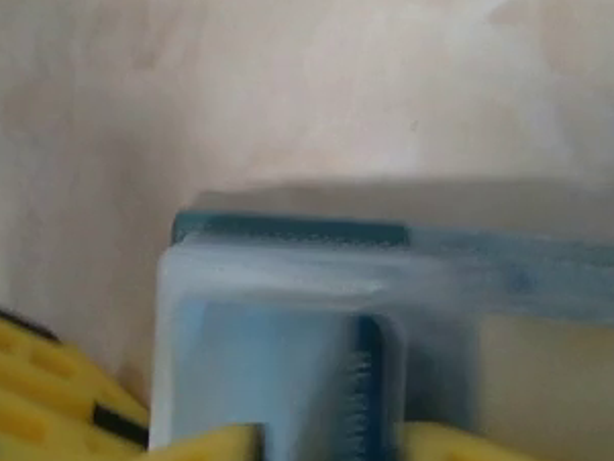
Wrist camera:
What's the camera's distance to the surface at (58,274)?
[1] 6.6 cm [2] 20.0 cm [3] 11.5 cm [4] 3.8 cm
2
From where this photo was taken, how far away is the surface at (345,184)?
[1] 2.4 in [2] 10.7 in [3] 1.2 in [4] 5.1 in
4
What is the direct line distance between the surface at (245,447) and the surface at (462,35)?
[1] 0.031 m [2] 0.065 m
2
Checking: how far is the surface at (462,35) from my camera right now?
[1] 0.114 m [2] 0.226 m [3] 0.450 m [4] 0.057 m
1
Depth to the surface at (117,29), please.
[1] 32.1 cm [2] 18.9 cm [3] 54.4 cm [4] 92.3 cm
2
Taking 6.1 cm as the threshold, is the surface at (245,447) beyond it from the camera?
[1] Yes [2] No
1
